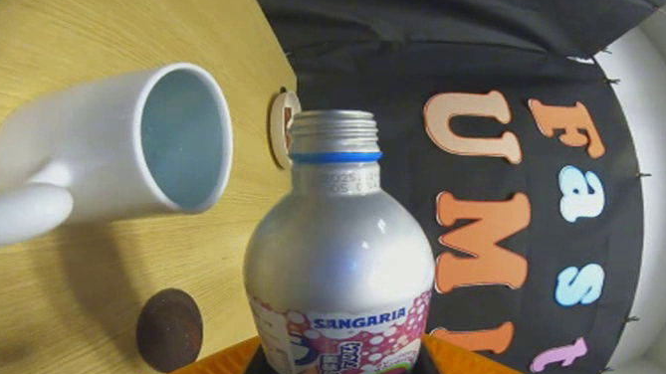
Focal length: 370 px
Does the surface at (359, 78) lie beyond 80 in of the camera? no
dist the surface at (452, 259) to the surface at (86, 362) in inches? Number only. 35.1
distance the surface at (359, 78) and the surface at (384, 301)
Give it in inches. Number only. 45.5
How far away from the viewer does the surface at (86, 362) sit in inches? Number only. 5.0
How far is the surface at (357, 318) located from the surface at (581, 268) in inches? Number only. 44.6
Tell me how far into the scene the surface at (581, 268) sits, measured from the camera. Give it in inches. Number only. 34.2
